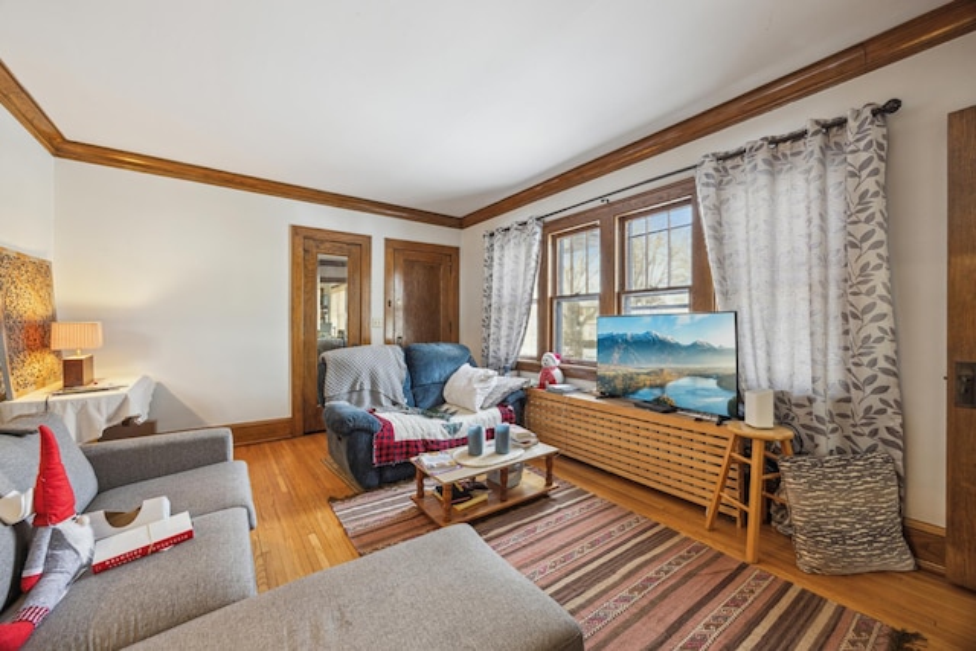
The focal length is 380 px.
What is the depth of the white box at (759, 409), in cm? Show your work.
Endpoints: (759, 389), (759, 429)
True span ≈ 20.3 cm
Span in pixels = 429 − 389 = 40 px
Distance from the camera = focal length × true span ÷ span in pixels = 380 × 20.3 ÷ 40 = 192.8 cm
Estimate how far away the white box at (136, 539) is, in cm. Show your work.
Endpoints: (92, 559), (192, 524)
True span ≈ 34.5 cm
Span in pixels = √((192 − 92)² + (559 − 524)²) = 106 px
Distance from the camera = focal length × true span ÷ span in pixels = 380 × 34.5 ÷ 106 = 123.7 cm
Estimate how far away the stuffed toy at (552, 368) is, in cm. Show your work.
Endpoints: (546, 351), (546, 388)
True span ≈ 33.9 cm
Span in pixels = 388 − 351 = 37 px
Distance from the camera = focal length × true span ÷ span in pixels = 380 × 33.9 ÷ 37 = 348.2 cm
